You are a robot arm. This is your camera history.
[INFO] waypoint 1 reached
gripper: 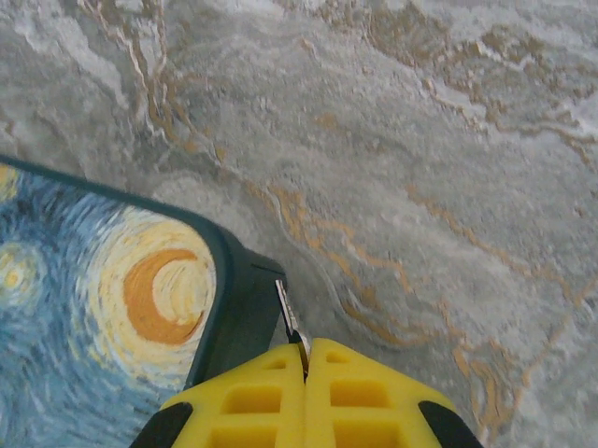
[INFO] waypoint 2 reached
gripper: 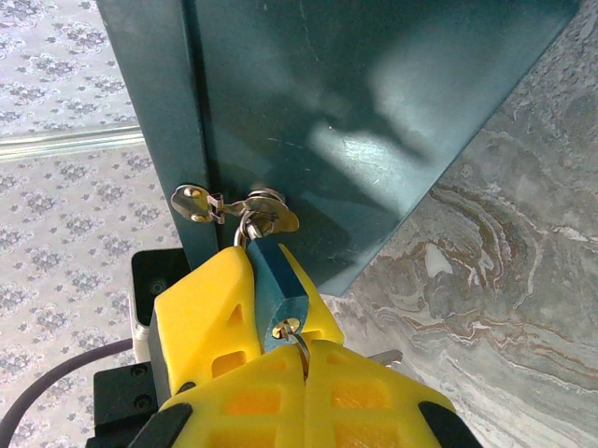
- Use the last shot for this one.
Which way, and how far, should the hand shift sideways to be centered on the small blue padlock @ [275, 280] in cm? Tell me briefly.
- Best guess: 0.8 cm left.
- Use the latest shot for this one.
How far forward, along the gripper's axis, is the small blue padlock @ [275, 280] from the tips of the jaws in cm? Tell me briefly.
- About 1.2 cm.
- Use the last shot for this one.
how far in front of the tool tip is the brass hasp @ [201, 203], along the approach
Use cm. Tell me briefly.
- 3.8 cm from the fingertips.
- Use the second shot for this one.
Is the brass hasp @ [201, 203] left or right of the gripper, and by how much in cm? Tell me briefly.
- 3.2 cm left to line up with the brass hasp @ [201, 203].
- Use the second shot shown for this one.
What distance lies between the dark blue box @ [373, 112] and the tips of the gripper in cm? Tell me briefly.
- roughly 6.5 cm
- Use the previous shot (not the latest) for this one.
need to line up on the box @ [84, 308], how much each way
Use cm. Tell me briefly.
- 5.6 cm left and 1.4 cm up should do it.
